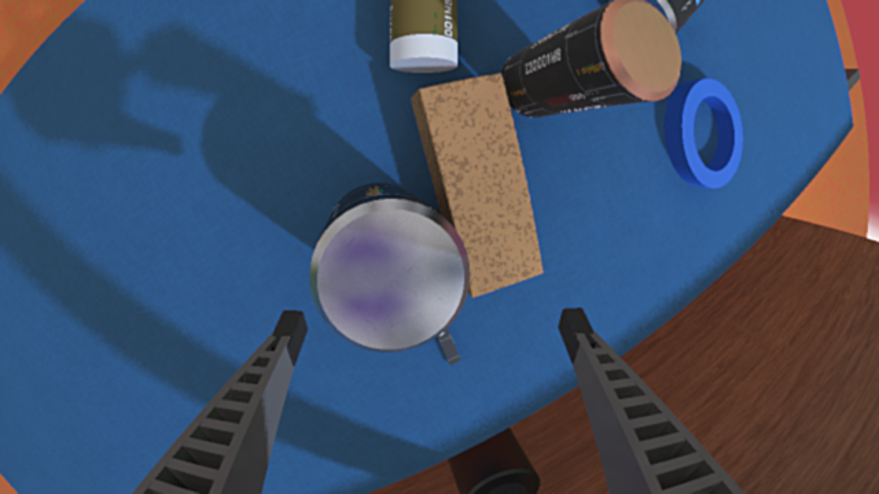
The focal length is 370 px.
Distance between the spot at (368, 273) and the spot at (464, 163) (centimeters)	10
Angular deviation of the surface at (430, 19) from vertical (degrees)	89
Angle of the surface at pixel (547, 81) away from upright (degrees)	0
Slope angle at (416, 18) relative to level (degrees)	21
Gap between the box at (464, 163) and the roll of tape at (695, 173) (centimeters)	17
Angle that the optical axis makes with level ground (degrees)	72
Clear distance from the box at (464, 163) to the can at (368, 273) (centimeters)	1
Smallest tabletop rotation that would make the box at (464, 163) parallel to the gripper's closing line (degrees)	76
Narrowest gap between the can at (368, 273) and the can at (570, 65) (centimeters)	10
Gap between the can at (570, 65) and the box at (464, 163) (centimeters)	1
